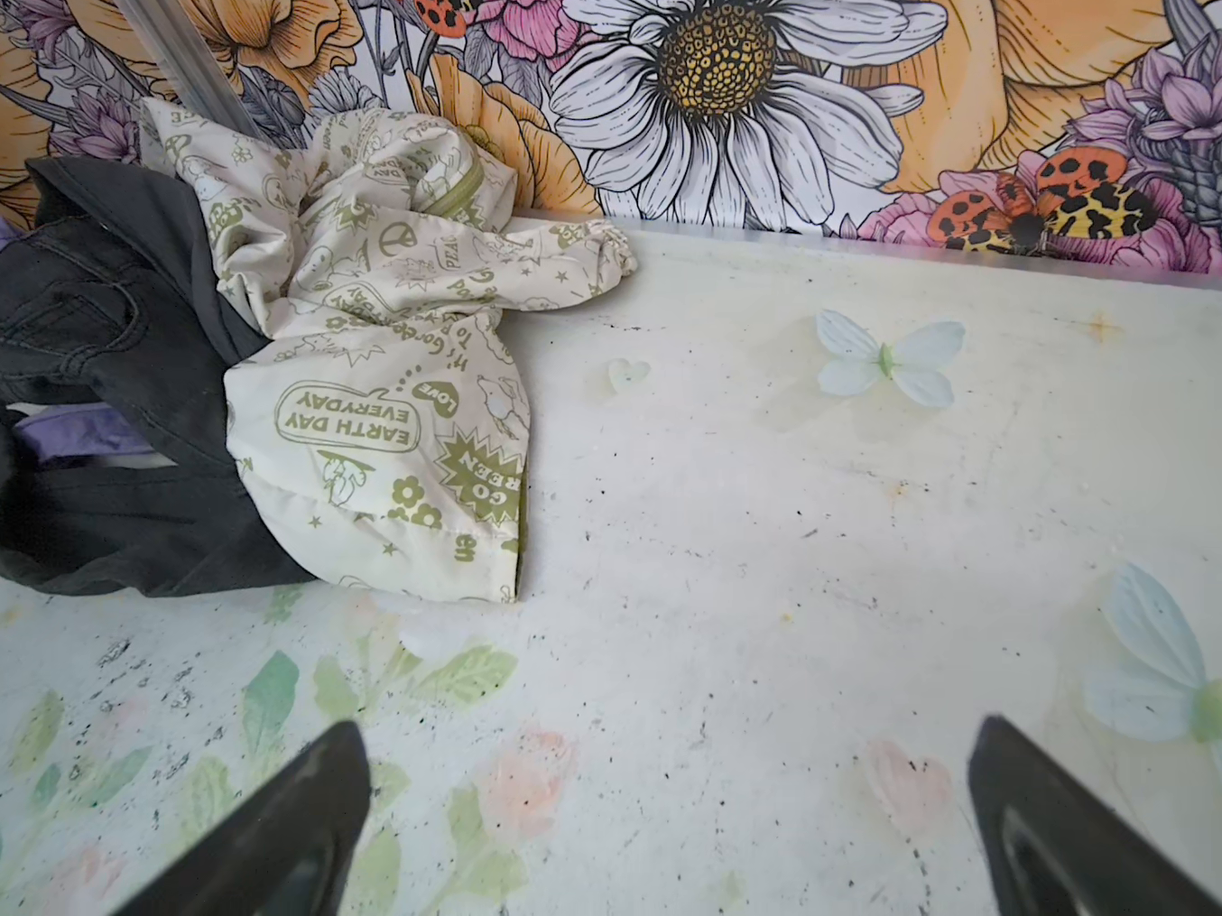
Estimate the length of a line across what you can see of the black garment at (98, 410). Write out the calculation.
Actual size ≈ 28.7 cm
Endpoints: (70, 160), (119, 587)
Size in the image = √((119 - 70)² + (587 - 160)²) = 430 px
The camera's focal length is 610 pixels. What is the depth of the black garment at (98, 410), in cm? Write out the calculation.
Distance from the camera = focal length × actual size / size in the image = 610 × 28.7 / 430 = 40.7 cm
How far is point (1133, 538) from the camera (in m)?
0.322
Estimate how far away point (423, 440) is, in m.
0.365
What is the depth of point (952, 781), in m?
0.266
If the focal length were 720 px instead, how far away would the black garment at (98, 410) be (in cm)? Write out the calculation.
Distance from the camera = focal length × actual size / size in the image = 720 × 28.7 / 430 = 48.1 cm
